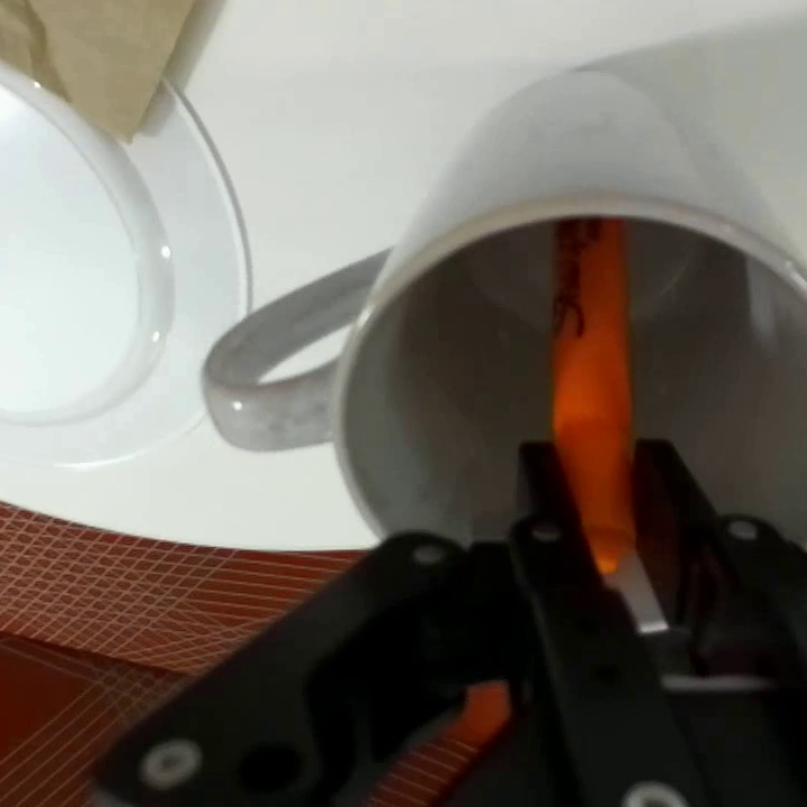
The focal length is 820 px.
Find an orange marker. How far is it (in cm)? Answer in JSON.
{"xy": [590, 250], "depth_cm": 18.6}
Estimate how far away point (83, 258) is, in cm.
26.2
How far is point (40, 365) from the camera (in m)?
0.289
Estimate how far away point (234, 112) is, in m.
0.235
